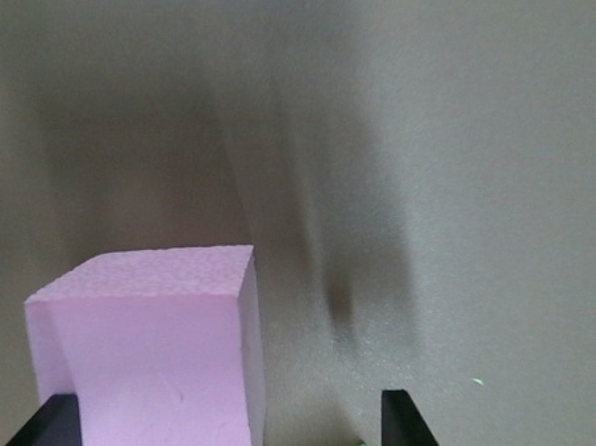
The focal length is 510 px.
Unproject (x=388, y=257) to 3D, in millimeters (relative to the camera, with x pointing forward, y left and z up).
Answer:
(192, -33, -13)

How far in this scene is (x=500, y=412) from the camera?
20.1cm

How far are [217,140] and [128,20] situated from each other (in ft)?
0.18

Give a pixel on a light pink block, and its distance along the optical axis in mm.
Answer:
(157,375), 132 mm

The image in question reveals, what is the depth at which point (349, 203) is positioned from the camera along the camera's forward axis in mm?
189

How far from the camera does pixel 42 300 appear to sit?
12.9 cm

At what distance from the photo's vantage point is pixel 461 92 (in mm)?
184

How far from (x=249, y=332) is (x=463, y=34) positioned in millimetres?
126

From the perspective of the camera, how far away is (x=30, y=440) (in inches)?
4.66

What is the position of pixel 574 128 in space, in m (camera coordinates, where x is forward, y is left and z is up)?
(0.187, -0.099, 0.034)

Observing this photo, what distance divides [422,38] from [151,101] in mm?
100

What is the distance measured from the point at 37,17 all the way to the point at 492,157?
0.17 metres

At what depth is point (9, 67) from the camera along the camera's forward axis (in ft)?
0.59

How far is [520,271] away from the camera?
0.635 feet

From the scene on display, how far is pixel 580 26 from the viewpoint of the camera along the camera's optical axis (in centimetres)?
18.2
